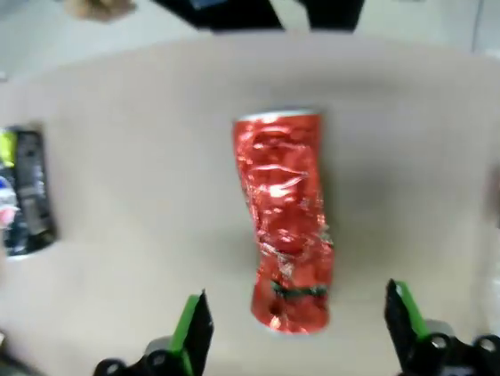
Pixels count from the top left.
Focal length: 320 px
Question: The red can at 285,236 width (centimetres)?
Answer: about 3.6 centimetres

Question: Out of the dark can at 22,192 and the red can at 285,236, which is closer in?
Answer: the red can

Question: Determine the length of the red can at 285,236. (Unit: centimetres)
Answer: about 11.0 centimetres

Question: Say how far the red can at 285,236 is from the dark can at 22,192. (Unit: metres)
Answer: about 0.215 metres

